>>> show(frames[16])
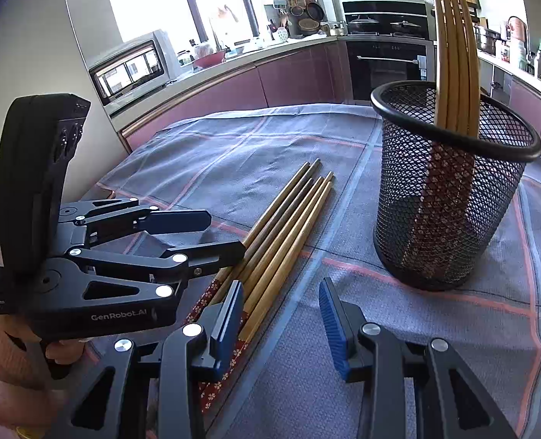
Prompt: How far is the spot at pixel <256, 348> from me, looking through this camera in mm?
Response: 116

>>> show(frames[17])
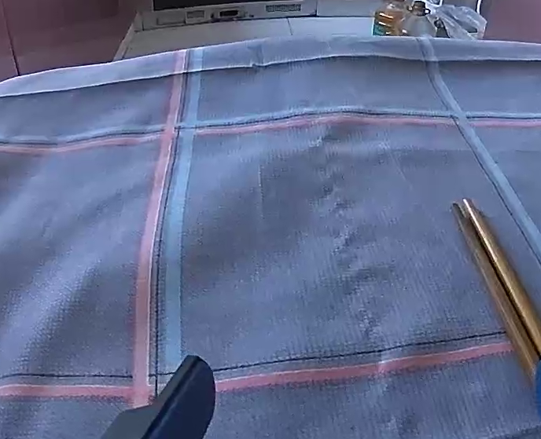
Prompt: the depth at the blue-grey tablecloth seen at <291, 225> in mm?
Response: 205

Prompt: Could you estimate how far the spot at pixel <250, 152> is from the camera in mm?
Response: 242

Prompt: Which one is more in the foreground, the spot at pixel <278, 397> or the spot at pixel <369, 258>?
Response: spot at pixel <278, 397>

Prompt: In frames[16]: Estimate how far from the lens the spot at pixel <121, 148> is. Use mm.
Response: 476

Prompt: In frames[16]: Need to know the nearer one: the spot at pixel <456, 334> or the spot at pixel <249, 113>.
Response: spot at pixel <456, 334>

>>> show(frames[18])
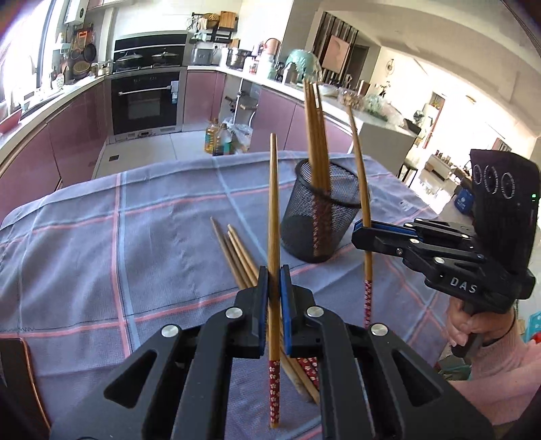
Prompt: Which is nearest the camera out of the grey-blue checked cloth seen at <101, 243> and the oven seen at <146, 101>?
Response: grey-blue checked cloth

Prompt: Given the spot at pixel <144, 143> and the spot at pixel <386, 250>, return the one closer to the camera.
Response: spot at pixel <386, 250>

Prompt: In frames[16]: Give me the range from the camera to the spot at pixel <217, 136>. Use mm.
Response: 342

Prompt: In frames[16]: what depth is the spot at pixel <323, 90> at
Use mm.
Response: 1662

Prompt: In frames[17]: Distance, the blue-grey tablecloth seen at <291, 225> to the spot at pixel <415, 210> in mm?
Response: 57

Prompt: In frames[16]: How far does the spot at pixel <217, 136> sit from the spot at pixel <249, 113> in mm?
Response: 76

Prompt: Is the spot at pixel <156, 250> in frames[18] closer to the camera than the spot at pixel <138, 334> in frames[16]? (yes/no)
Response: no

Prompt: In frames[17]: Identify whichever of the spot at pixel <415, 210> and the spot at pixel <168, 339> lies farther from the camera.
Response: spot at pixel <415, 210>

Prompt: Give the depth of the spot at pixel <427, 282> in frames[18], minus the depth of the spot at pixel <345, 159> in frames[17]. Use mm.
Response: -135

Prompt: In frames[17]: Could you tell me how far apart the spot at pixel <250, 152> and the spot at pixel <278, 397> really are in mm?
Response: 130

